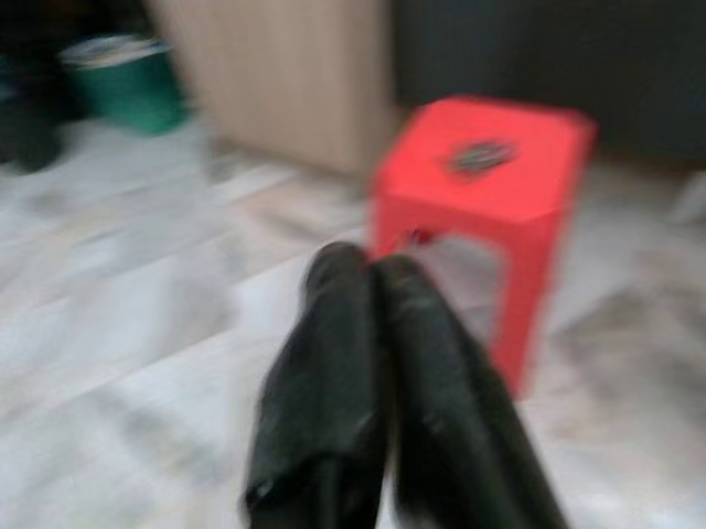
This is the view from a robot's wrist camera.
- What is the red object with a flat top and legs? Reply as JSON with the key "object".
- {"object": "stool"}
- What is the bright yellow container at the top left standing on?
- The floor, but it's green.
- What's the camera's distance to the spot at (72, 473) in inches? A rough figure will do. Say it as you would aloud.
- thirty-four inches
- What's the range from the camera to the spot at (47, 444) in inches? A rough figure will do. Say it as you would aloud.
- thirty-five inches
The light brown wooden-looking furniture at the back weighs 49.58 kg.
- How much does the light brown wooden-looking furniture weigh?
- The light brown wooden-looking furniture weighs 49.58 kg.
- Give the depth of the spot located at (482, 154) relative to the camera. Answer in inches. A rough figure will do. Say it as you would aloud.
- twenty-six inches
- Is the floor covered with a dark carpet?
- No, the floor is pale with a marbled look.
- how far apart the spot located at (482, 154) and the spot at (526, 218)
Answer in inches. A rough figure will do. Say it as you would aloud.
- five inches
